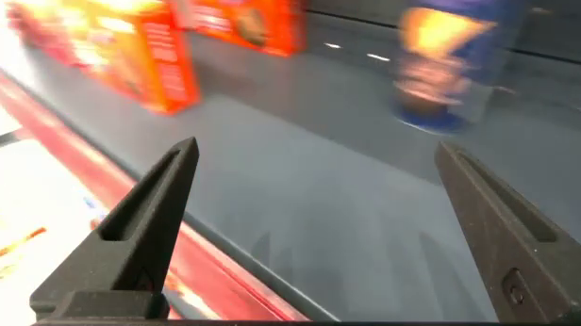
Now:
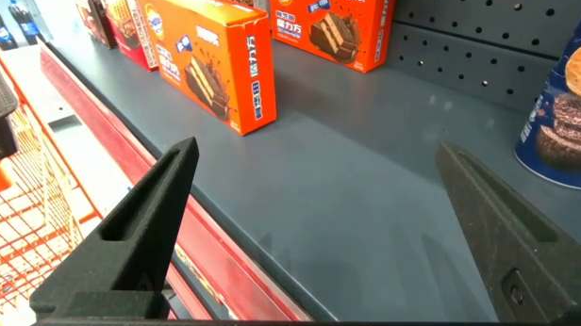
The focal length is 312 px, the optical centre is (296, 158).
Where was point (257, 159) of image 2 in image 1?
[180, 135]
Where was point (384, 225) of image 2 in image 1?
[289, 176]
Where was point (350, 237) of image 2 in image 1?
[259, 188]
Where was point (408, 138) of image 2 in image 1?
[317, 108]
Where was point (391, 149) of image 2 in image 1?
[301, 118]
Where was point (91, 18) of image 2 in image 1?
[10, 19]
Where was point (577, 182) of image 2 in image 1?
[447, 130]
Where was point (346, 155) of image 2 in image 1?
[261, 126]
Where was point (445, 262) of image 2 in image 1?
[336, 198]
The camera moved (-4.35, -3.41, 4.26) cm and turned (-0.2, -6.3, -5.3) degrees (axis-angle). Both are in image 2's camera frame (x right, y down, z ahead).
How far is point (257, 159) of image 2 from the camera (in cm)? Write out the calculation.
In image 1: (180, 135)
Lens distortion: small
Corrected for the turn = (180, 135) rotated by (0.2, 6.3, 5.3) degrees = (220, 126)
Parallax in x = 220 - 257 = -37 px
Pixels from centre = 220 - 296 = -76 px
Depth = (focal length · move right - pixels from centre · move ahead) / parallax = (312 · (-4.35) - (-76) · 4.26) / (-37) = (-1357.2 - (-323.76)) / (-37) = -1033.44 / (-37) = 27.9 cm
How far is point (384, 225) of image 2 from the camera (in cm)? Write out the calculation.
In image 1: (289, 176)
Lens distortion: small
Corrected for the turn = (289, 176) rotated by (0.2, 6.3, 5.3) degrees = (322, 176)
Parallax in x = 322 - 384 = -62 px
Pixels from centre = 322 - 296 = 26 px
Depth = (focal length · move right - pixels from centre · move ahead) / parallax = (312 · (-4.35) - 26 · 4.26) / (-62) = (-1357.2 - 110.76) / (-62) = -1467.96 / (-62) = 23.7 cm
